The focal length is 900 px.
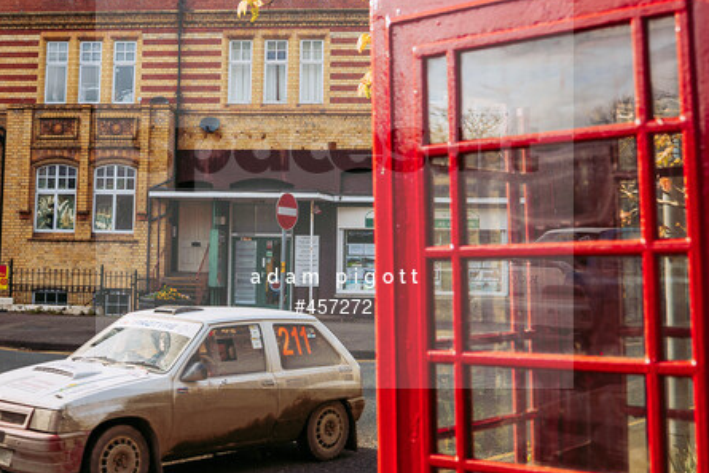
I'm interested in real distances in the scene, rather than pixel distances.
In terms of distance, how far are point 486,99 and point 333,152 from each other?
73.1ft

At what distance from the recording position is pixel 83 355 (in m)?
8.30

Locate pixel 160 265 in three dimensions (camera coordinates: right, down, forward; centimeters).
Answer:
(-534, 77, 2484)

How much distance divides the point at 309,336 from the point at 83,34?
2005 cm

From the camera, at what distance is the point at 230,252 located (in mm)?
24899

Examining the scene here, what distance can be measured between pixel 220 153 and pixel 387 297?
22916 millimetres

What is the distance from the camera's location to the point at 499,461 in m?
2.75

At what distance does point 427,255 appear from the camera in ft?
8.98

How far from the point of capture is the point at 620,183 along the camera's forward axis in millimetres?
2799

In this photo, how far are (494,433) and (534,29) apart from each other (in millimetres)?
1228

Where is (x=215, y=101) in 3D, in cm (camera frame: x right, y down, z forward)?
(-397, -387, 2544)

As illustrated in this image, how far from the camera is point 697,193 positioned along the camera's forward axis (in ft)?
7.28

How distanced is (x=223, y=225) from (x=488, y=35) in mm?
22704

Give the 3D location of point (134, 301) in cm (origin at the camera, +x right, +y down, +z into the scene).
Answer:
(-557, 163, 2297)

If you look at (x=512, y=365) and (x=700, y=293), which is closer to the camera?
(x=700, y=293)

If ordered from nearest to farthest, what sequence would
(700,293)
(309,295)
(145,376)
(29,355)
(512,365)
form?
(700,293) < (512,365) < (145,376) < (29,355) < (309,295)

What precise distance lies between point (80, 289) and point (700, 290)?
24.0 meters

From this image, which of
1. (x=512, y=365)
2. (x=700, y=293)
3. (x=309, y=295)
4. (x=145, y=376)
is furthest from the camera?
(x=309, y=295)

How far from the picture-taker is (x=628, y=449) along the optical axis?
262 cm

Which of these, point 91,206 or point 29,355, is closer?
point 29,355

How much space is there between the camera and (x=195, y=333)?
810 cm

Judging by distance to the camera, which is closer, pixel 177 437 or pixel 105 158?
pixel 177 437

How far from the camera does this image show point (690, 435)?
2.84 m
